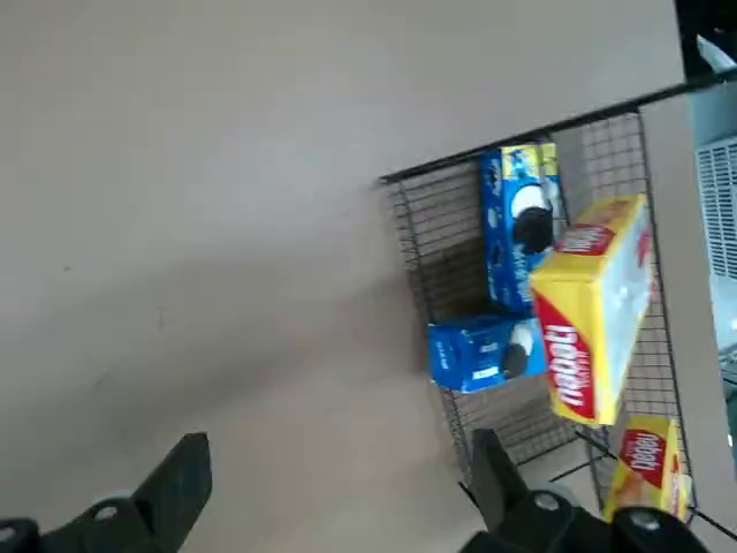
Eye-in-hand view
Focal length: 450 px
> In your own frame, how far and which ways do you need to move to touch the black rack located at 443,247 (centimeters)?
right 9.2; up 4.9; forward 36.9
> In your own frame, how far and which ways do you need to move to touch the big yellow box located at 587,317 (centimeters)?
right 12.3; up 2.5; forward 8.3
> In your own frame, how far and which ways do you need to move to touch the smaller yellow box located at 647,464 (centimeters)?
right 23.5; down 12.1; forward 19.5
